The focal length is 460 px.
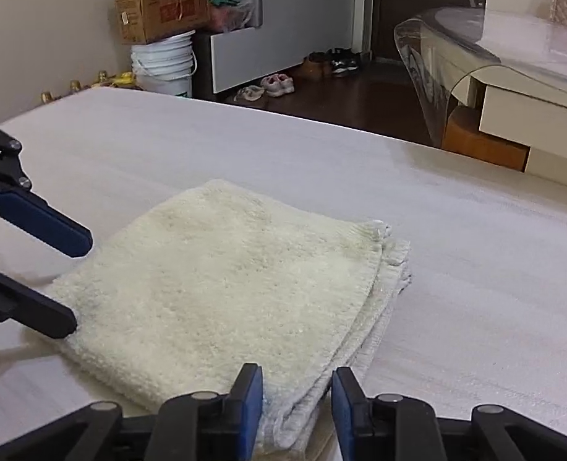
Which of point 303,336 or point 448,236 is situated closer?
point 303,336

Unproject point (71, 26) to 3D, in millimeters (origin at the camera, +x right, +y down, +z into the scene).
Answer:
(-933, -919, 1729)

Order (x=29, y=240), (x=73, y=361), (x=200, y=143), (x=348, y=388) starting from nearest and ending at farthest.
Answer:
(x=348, y=388), (x=73, y=361), (x=29, y=240), (x=200, y=143)

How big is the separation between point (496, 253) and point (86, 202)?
26.9cm

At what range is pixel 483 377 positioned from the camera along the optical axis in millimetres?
171

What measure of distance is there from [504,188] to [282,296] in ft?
0.72

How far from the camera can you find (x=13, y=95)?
5.260 ft

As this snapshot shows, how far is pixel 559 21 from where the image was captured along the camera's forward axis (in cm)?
123.0

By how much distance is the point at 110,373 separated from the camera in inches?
6.28

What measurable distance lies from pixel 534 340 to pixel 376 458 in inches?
5.24

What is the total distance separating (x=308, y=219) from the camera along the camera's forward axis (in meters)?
0.24

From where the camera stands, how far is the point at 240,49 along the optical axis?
7.437 ft

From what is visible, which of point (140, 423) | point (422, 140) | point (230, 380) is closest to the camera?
point (140, 423)

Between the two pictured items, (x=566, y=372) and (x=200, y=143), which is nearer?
(x=566, y=372)

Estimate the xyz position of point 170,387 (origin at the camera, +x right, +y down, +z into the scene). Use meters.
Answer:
(-0.040, 0.054, 0.149)

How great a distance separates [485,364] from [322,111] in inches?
89.72

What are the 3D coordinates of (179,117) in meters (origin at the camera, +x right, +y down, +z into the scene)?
(-0.103, -0.114, 0.441)

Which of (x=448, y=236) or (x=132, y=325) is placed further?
(x=448, y=236)

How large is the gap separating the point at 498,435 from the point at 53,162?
15.24 inches

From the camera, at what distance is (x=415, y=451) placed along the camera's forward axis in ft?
0.24

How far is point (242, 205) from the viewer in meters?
0.25

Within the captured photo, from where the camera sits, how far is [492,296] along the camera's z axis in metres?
0.22

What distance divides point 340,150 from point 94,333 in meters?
0.25
